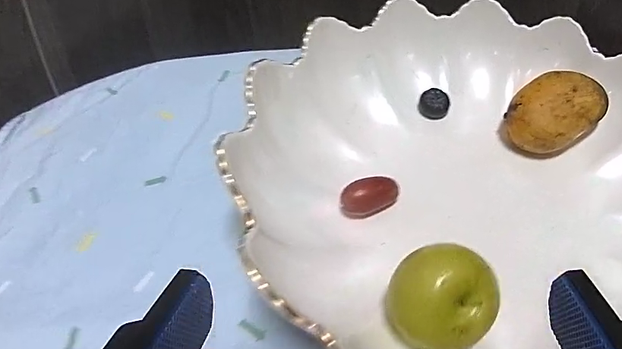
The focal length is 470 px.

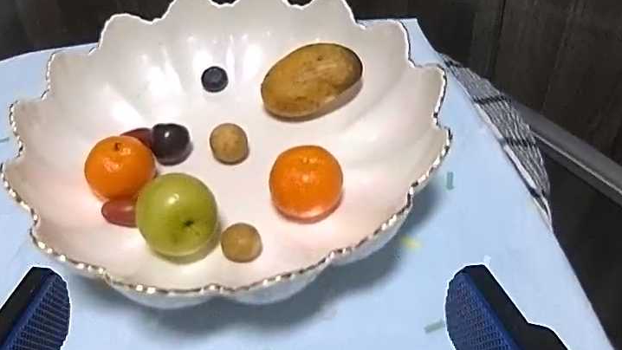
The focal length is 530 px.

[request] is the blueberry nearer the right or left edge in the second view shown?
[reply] left
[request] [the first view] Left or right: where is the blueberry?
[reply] right
